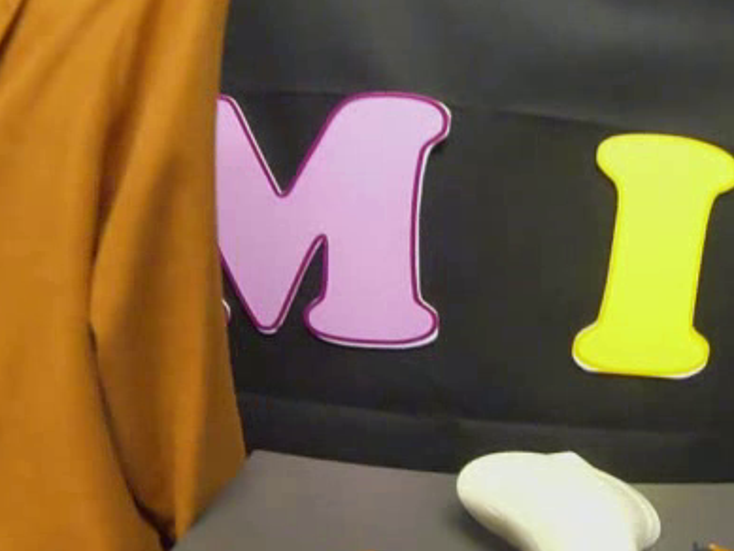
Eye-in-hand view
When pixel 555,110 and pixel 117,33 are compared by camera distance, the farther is pixel 555,110.
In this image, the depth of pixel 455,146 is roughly 656 mm.
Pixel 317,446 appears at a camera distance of 782 mm.
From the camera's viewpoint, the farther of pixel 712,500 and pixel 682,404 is pixel 682,404.
